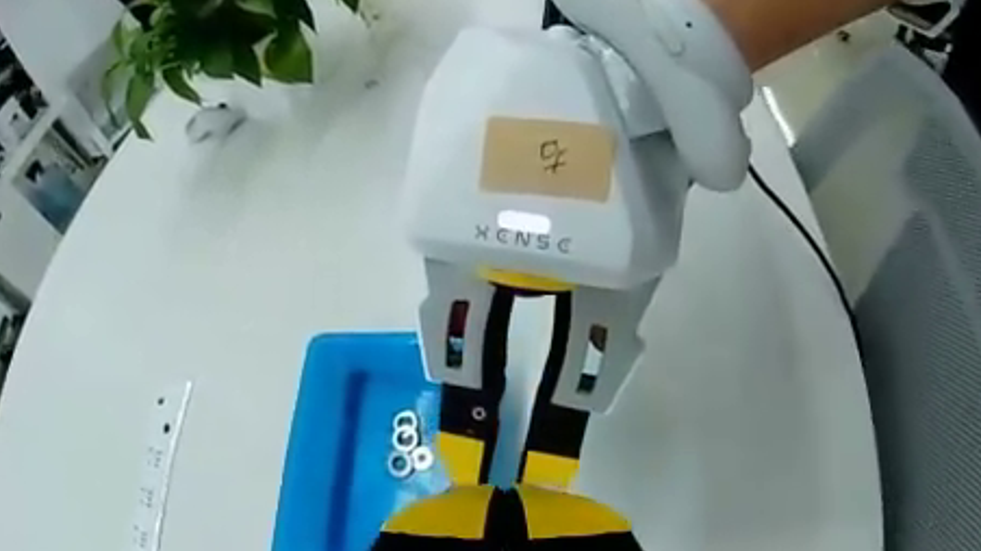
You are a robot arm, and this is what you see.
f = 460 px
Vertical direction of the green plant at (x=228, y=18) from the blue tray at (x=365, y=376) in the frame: up
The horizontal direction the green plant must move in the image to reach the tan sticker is right.
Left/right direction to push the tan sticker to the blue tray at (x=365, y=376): left.
